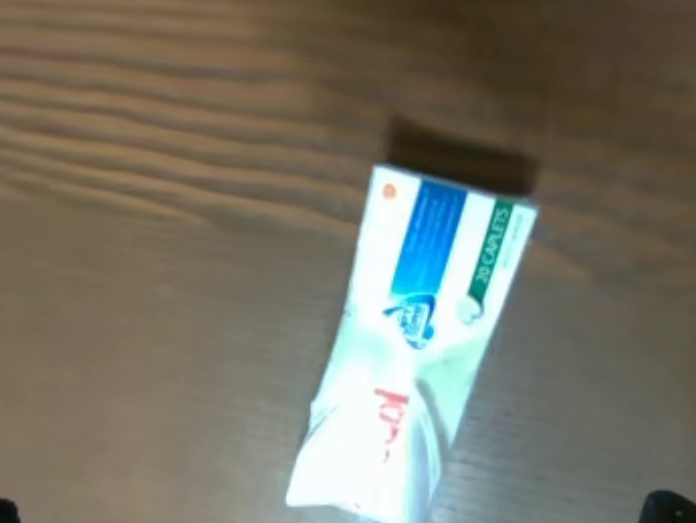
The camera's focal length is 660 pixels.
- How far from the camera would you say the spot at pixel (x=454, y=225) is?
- roughly 20.1cm
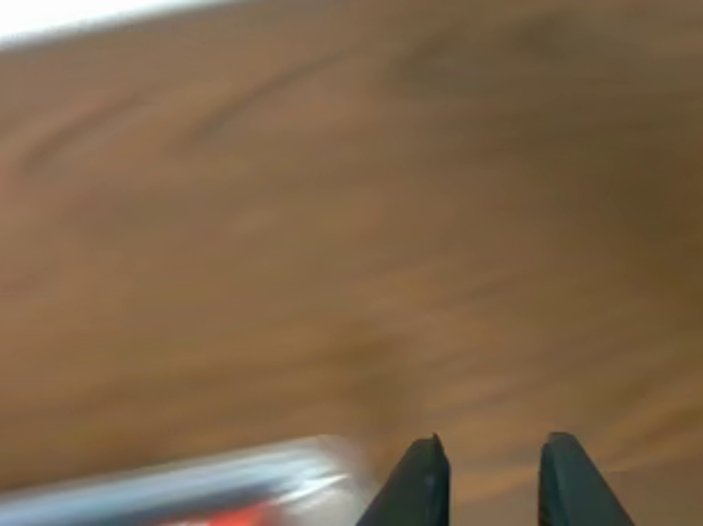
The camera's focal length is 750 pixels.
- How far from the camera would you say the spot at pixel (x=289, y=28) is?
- roughly 49.5cm
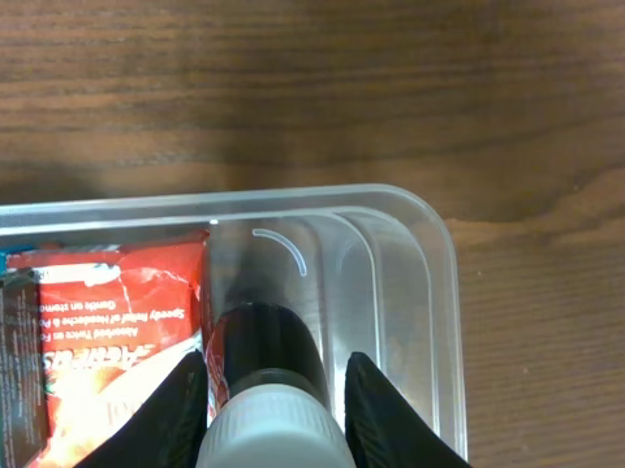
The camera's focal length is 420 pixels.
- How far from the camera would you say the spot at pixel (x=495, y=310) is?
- roughly 21.4cm
